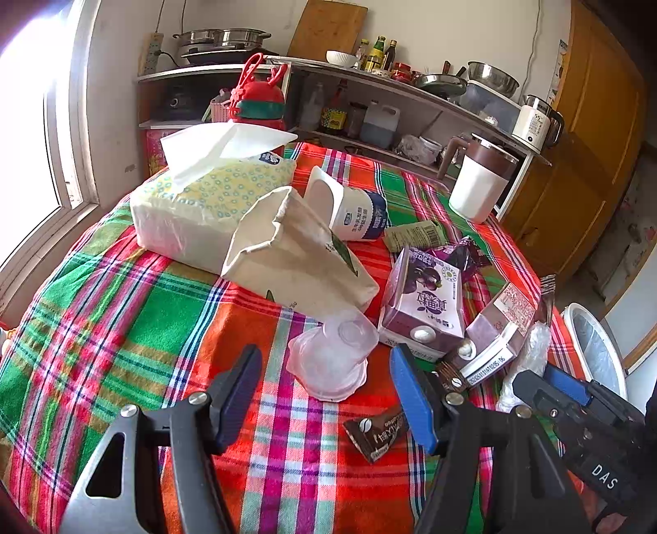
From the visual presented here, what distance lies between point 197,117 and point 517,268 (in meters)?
1.208

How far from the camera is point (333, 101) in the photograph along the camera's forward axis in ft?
3.008

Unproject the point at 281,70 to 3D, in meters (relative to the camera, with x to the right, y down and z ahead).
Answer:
(-0.045, -0.219, 0.191)

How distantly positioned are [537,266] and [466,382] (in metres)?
1.510

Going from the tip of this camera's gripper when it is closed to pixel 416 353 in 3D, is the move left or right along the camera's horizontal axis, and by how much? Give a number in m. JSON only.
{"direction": "right", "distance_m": 0.060}

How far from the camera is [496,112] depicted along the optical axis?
73.7 centimetres

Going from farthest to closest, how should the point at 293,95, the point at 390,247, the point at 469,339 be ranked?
the point at 293,95 → the point at 390,247 → the point at 469,339

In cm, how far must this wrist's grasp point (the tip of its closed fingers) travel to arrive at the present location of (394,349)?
3.8

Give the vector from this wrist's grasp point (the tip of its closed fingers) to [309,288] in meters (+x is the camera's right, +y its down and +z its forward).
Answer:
(-0.009, -0.032, 0.015)

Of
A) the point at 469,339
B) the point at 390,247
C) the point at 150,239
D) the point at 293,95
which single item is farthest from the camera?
the point at 293,95

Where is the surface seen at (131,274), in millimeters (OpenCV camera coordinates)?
(-142, -6, 146)

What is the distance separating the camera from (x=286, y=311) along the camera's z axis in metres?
0.163

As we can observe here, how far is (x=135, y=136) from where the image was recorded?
2.602 feet

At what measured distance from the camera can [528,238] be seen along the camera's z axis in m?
1.014

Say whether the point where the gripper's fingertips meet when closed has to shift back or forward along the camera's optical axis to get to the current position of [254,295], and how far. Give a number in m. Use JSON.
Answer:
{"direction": "forward", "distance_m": 0.033}

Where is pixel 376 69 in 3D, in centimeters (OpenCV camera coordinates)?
(22.8, -94.6, 81.0)

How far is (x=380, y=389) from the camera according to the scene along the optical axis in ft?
0.451

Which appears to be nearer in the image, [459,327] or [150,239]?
[459,327]

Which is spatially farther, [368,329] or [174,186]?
[174,186]

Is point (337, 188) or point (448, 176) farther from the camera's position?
point (448, 176)

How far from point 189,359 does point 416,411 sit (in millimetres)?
116

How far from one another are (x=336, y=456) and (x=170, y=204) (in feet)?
0.577

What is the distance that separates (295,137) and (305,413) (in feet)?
0.763

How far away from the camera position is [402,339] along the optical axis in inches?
5.83

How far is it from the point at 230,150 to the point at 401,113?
3.953 ft

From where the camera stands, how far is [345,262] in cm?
14.6

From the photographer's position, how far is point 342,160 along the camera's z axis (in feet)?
1.221
